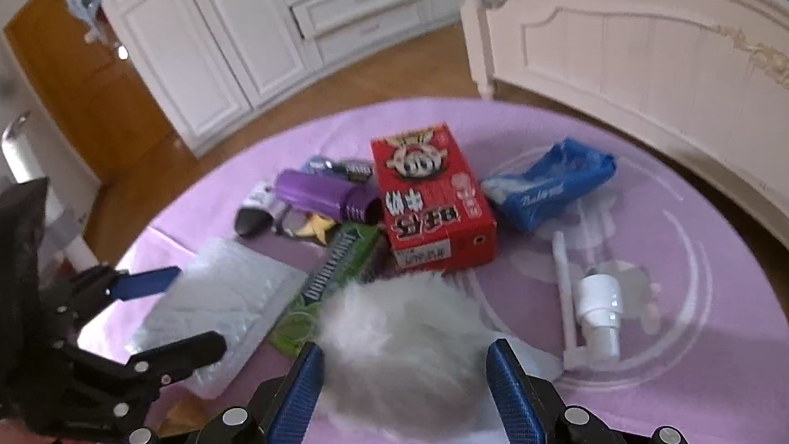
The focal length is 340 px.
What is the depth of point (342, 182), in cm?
20.5
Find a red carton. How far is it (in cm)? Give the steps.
Location: (439, 220)
Edges: (384, 212), (480, 190)
Span in pixels = √((480 - 384)² + (212 - 190)²) = 98 px
True span ≈ 5.0 cm
Distance = focal length × true span / span in pixels = 340 × 5.0 / 98 = 17.3 cm
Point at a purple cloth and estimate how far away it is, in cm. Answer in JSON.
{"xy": [663, 232], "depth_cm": 15.3}
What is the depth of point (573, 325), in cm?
14.7
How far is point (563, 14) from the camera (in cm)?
67.2
